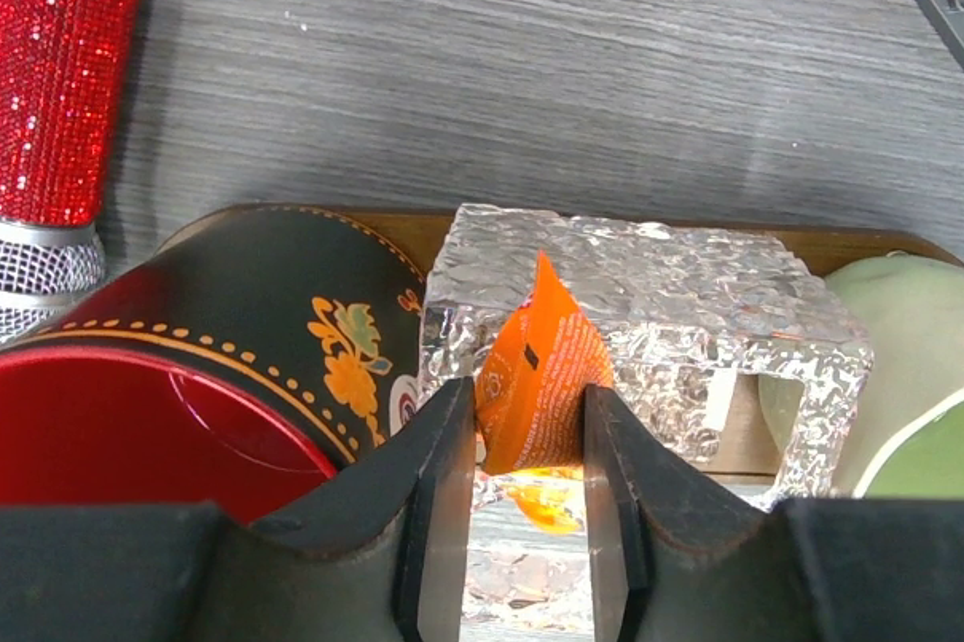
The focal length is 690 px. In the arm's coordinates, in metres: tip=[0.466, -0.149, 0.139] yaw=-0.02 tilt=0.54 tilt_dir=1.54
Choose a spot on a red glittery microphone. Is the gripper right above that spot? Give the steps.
Red glittery microphone: pixel (13, 258)
Going straight down, the gripper lands at: (522, 393)
Offset right in the image ≈ -0.161 m
Offset up in the image ≈ 0.010 m
Image right, in the arm's axes = (cos(yaw), sin(yaw)) = (cos(-0.02), sin(-0.02)) = (1.000, -0.020)
Image up, in the arm's axes = (-sin(yaw), cos(yaw)) = (0.020, 1.000)
Move = offset right * image right + offset up * image up = -0.161 * (1.000, -0.020) + 0.010 * (0.020, 1.000) = (-0.161, 0.013) m
Target = tip + move = (0.466, -0.149) + (-0.161, 0.013) = (0.305, -0.136) m
Length of the move = sqrt((-0.161)^2 + 0.013^2) = 0.162 m
Lined up (within 0.02 m)? 0.162 >= 0.02, so no
